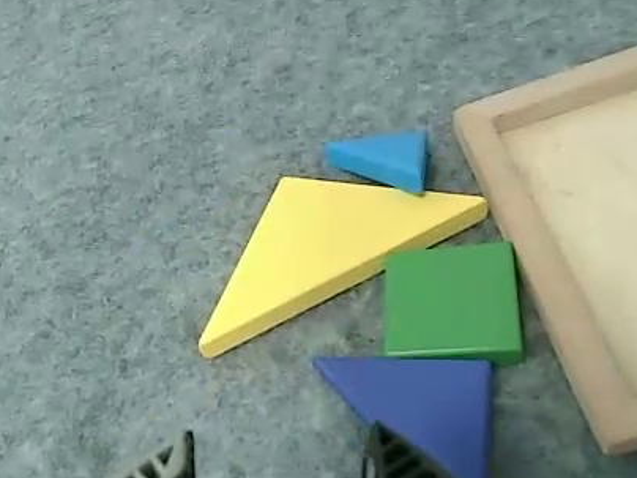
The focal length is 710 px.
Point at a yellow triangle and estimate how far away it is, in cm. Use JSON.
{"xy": [322, 243], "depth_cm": 20.7}
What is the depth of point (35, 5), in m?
0.328
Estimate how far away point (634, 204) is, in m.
0.186
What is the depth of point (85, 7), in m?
0.315
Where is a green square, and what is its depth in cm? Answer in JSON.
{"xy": [453, 298], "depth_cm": 18.3}
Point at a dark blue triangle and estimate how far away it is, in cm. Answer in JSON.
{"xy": [424, 412], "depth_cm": 16.6}
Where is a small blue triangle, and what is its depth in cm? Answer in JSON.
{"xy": [382, 156], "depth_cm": 21.2}
